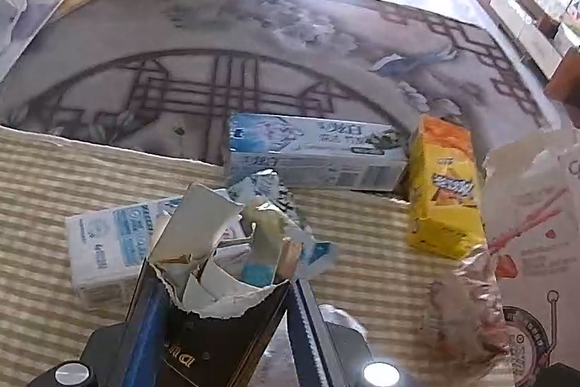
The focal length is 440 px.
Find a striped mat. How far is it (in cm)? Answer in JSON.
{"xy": [1, 276], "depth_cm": 26.9}
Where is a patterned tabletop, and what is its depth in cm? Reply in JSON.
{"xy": [227, 50], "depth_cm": 47.3}
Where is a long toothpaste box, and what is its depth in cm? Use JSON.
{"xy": [315, 149], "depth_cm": 33.1}
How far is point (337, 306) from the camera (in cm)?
28.9
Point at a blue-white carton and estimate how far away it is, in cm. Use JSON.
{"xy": [113, 241], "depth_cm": 25.8}
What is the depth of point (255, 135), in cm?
33.4
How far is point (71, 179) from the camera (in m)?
0.33
